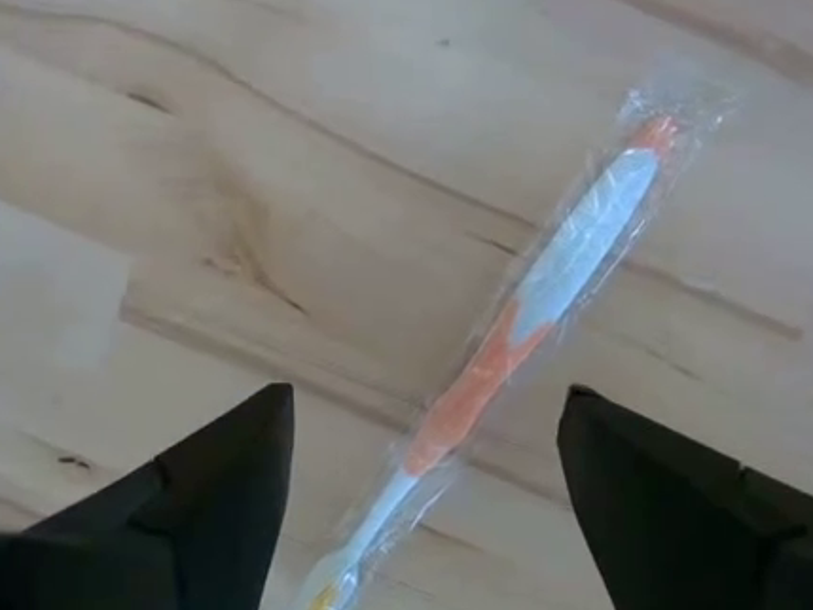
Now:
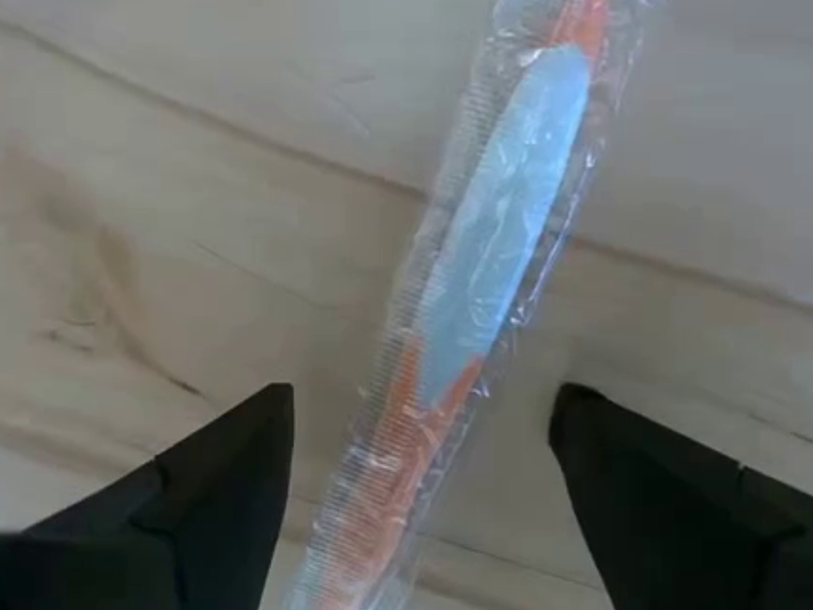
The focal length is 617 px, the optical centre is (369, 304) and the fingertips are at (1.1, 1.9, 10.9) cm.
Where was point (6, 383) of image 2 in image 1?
[171, 292]
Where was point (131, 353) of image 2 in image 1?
[260, 280]
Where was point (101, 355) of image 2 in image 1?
[240, 278]
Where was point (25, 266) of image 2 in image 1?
[194, 216]
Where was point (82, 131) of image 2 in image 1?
[245, 135]
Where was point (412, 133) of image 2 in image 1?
[464, 162]
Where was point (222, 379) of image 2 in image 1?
[321, 304]
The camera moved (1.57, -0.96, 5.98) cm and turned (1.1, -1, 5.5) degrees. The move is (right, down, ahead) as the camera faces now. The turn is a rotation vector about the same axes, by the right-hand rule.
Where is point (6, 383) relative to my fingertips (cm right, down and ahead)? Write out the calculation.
In image 1: (171, 292)
Lens distortion: small
Without the rotation = (171, 292) rotated by (-1.1, 1, -5.5) degrees = (183, 322)
Disparity in x = 183 - 6 = 177 px
Pixels from centre = 183 - 369 = -186 px
Depth = (focal length * move right - pixels from centre * move ahead) / disparity = (617 * 1.57 - (-186) * 5.98) / 177 = (968.69 - (-1112.28)) / 177 = 2080.97 / 177 = 11.8 cm
Right of the camera = (x - centre x) * depth / focal length = (6 - 369) * 11.8 / 617 = -6.9 cm
Down from the camera = (y - centre y) * depth / focal length = (383 - 304) * 11.8 / 617 = 1.5 cm
Offset = (right, down, depth) - fingertips = (-6.9, 1.5, 11.8) - (1.1, 1.9, 10.9) = (-8.0, -0.4, 0.9) cm
Would closing now pinch that exact spot? no
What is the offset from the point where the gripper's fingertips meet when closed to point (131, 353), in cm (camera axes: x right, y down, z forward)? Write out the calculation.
In image 1: (260, 280)
Lens distortion: small
Without the rotation = (260, 280) rotated by (-1.1, 1, -5.5) degrees = (270, 302)
Disparity in x = 270 - 131 = 139 px
Pixels from centre = 270 - 369 = -99 px
Depth = (focal length * move right - pixels from centre * move ahead) / disparity = (617 * 1.57 - (-99) * 5.98) / 139 = (968.69 - (-592.02)) / 139 = 1560.71 / 139 = 11.2 cm
Right of the camera = (x - centre x) * depth / focal length = (131 - 369) * 11.2 / 617 = -4.3 cm
Down from the camera = (y - centre y) * depth / focal length = (353 - 304) * 11.2 / 617 = 0.9 cm
Offset = (right, down, depth) - fingertips = (-4.3, 0.9, 11.2) - (1.1, 1.9, 10.9) = (-5.4, -1.0, 0.3) cm
Would closing now pinch that exact spot? no
